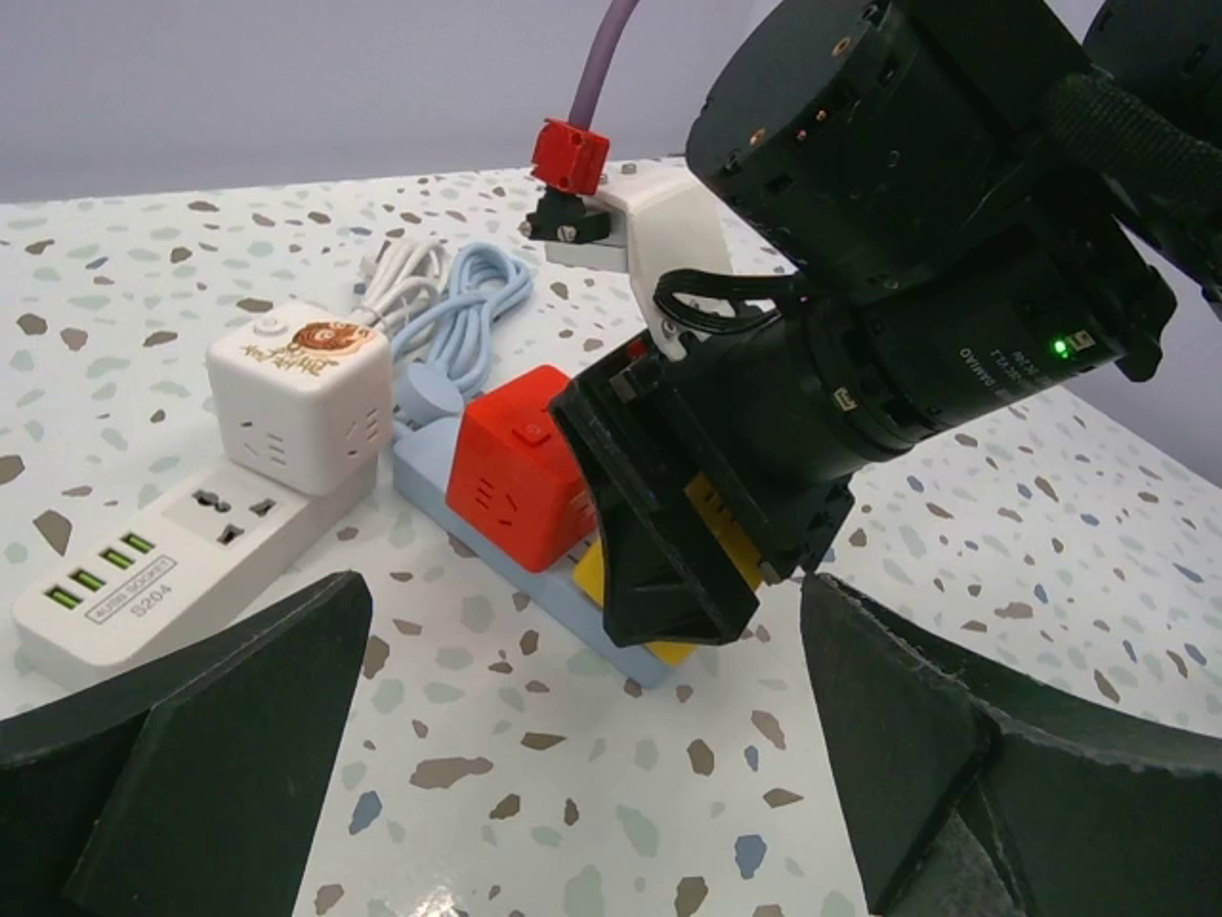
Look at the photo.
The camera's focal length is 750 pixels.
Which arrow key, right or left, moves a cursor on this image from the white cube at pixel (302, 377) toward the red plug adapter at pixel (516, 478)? right
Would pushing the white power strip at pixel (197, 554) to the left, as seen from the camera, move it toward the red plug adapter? no
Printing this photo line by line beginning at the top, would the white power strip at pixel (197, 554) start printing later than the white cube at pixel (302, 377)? yes
